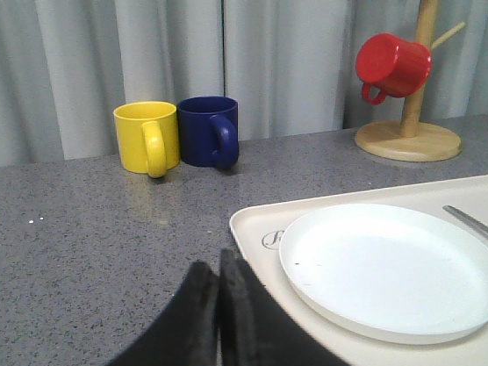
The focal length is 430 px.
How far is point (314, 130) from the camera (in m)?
0.73
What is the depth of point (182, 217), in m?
0.50
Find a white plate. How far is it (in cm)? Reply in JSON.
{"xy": [395, 274], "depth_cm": 38.7}
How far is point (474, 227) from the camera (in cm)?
44.8
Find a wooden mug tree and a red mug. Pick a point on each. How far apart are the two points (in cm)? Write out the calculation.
Wooden mug tree: at (408, 139), depth ≈ 64.6 cm
Red mug: at (393, 65), depth ≈ 53.9 cm
Offset in the image plane ≈ 10.4 cm
Depth offset = 64.6 − 53.9 = 10.7 cm
Total distance = √(offset in the image plane² + depth offset²) = √(10.4² + 10.7²) = 14.9 cm
